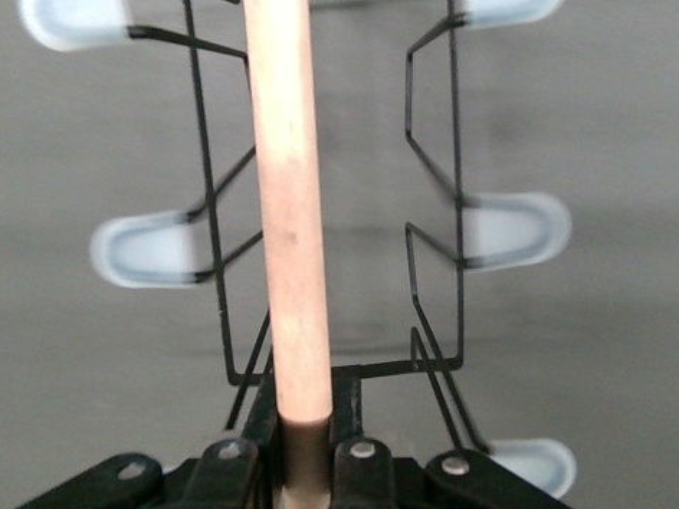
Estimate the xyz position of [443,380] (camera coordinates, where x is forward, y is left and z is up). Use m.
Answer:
(0.403, -0.075, -0.090)

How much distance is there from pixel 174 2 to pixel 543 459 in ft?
1.08

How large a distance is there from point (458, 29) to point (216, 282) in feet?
0.76

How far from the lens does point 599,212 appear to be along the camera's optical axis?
37.1 centimetres

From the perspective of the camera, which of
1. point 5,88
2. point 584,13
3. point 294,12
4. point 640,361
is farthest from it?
point 640,361

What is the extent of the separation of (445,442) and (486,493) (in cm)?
34.2

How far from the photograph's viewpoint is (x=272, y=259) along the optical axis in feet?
0.41

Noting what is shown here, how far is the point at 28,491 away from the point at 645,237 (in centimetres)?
50.6

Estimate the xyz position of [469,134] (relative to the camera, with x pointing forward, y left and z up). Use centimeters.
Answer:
(36.1, -8.5, 7.9)

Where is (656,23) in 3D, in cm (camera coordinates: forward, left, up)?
(33.6, -19.8, 14.4)

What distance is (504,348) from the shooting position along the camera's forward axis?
403 millimetres

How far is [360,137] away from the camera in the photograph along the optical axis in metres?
0.36

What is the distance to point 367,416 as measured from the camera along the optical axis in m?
0.42

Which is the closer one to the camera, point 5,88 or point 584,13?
point 584,13

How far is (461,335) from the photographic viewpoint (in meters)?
0.40

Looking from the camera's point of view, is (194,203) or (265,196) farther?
(194,203)

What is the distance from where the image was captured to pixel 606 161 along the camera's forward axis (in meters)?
0.36

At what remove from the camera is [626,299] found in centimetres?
38.8

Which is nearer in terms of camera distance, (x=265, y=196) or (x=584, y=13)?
(x=265, y=196)

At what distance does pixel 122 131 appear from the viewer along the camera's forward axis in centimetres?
37.2

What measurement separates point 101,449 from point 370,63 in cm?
35.4

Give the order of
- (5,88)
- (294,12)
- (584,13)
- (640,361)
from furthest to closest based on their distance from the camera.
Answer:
(640,361)
(5,88)
(584,13)
(294,12)

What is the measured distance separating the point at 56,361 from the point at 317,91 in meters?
0.28
